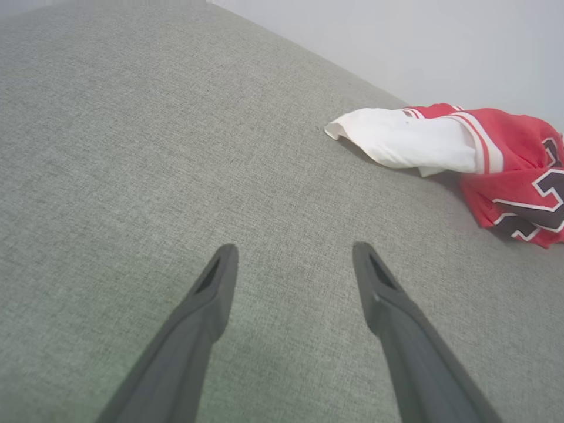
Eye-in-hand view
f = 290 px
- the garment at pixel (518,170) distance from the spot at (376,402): 19.8 cm
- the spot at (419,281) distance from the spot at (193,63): 26.7 cm
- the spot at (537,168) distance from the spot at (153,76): 31.2 cm
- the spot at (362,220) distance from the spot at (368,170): 5.4 cm
